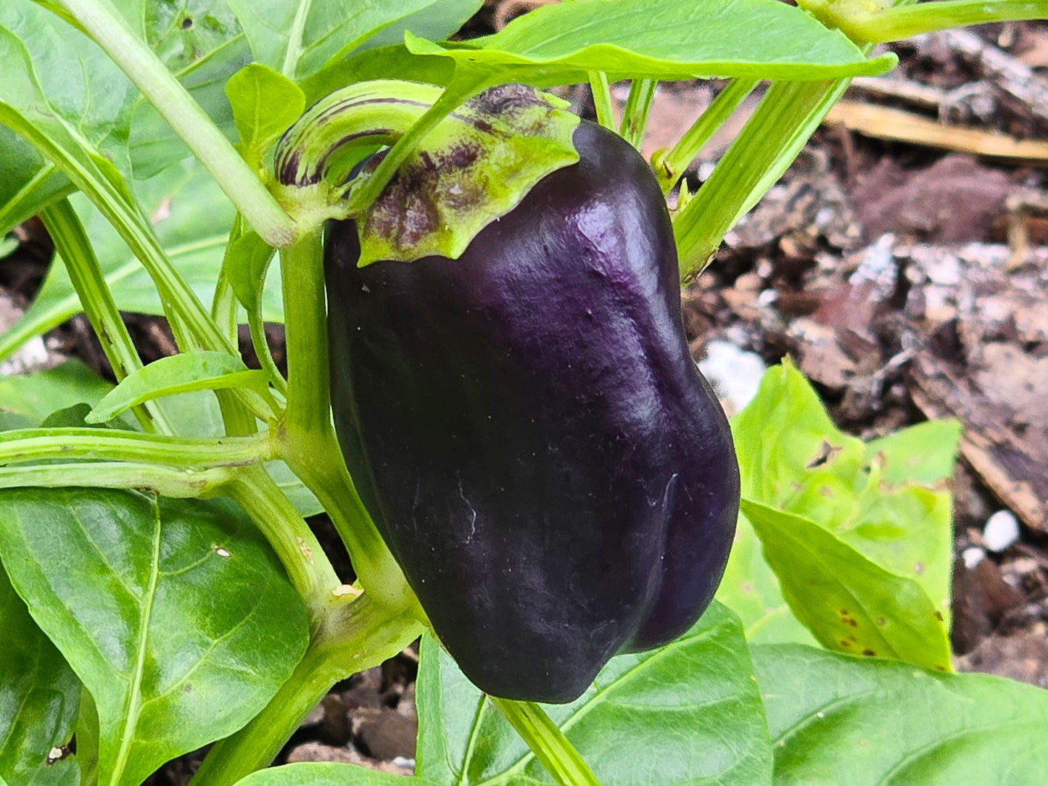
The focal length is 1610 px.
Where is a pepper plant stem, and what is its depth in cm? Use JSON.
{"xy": [317, 423], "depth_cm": 26.9}
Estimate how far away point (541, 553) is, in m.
0.254
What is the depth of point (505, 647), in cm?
26.2
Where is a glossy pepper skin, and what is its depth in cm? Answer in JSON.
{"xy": [539, 428], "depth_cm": 24.4}
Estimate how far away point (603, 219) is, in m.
0.239
